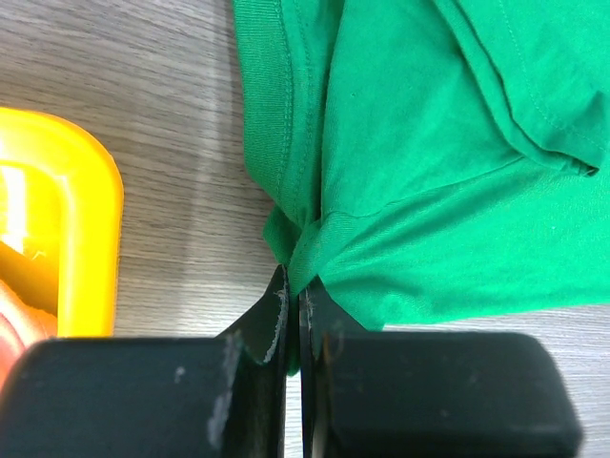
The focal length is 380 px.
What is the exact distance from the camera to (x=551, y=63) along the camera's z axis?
17.8 centimetres

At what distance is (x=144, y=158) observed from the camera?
0.142 metres

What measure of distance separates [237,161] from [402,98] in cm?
7.6

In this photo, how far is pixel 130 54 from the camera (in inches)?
5.15

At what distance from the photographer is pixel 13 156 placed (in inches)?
3.06

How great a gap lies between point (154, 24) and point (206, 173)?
55 millimetres

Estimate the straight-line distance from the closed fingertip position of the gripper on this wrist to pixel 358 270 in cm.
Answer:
3.8

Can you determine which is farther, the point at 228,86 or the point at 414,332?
the point at 228,86

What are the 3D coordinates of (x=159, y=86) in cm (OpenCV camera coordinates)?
(-5.4, -5.3, 13.7)

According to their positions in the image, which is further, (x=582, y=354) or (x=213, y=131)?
(x=582, y=354)

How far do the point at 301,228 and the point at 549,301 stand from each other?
7.21 inches

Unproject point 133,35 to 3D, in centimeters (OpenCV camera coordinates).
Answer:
(-6.0, -6.8, 13.0)

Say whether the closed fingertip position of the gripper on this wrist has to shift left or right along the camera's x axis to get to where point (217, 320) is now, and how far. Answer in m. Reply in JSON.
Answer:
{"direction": "left", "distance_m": 0.037}

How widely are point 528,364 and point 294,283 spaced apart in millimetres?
101

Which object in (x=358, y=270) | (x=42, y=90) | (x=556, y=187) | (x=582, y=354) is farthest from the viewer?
(x=582, y=354)

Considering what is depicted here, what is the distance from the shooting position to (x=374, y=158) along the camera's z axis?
6.29 inches

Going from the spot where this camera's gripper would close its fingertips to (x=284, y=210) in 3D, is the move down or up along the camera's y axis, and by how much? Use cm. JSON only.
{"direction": "up", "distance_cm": 2.7}

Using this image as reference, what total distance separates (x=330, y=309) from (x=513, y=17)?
0.515ft

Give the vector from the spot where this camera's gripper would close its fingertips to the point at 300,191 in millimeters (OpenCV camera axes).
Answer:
(1, -34, 4)

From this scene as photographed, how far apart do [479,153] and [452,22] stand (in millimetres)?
59

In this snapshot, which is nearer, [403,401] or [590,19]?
[403,401]

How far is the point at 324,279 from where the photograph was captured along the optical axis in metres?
0.168

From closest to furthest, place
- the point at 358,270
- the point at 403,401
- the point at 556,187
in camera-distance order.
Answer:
the point at 403,401, the point at 358,270, the point at 556,187

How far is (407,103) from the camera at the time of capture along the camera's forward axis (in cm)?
16.1

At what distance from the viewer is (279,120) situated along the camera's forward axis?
5.72 inches

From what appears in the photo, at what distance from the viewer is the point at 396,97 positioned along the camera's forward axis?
160mm

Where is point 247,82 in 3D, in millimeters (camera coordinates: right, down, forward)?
(-22, -56, 141)
